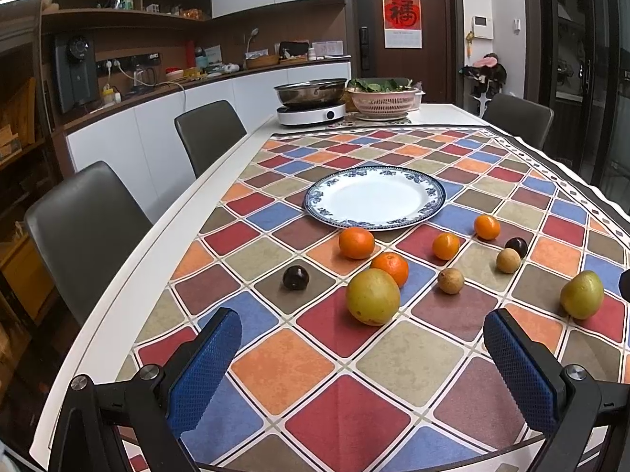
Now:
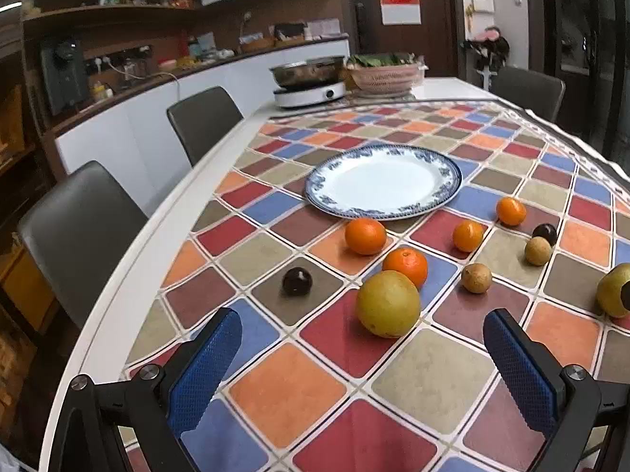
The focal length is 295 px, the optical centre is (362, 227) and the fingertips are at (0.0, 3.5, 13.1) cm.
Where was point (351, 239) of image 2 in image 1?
[343, 245]
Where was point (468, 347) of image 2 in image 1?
[441, 337]
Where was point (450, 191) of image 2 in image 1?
[434, 208]
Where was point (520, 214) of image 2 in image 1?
[494, 229]
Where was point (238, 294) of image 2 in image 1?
[243, 287]
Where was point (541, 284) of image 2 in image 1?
[510, 289]
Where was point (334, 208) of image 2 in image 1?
[330, 218]
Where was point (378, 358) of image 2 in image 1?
[362, 342]
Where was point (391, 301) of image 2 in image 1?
[377, 296]
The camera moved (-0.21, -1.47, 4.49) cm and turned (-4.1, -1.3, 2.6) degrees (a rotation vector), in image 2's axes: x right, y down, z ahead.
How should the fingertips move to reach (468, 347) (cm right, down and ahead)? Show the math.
Match in image 1: (441, 337)
Lens distortion: too large to triangulate
Depth by eye ≈ 19.8 cm
Right of the camera ≈ 7.9 cm
Down from the camera ≈ 9.0 cm
Offset = (right, down, depth) - fingertips = (7.9, 9.0, 19.8) - (0.0, 3.5, 13.1) = (7.9, 5.5, 6.7) cm
Between the fingers? no
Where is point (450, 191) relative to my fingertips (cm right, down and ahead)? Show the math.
Match in image 1: (434, 208)
Lens distortion: too large to triangulate
Depth by eye ≈ 35.3 cm
Right of the camera ≈ 11.0 cm
Down from the camera ≈ -4.5 cm
Offset = (right, down, depth) - fingertips = (11.0, -4.5, 35.3) - (0.0, 3.5, 13.1) = (11.0, -8.0, 22.2) cm
Between the fingers? no
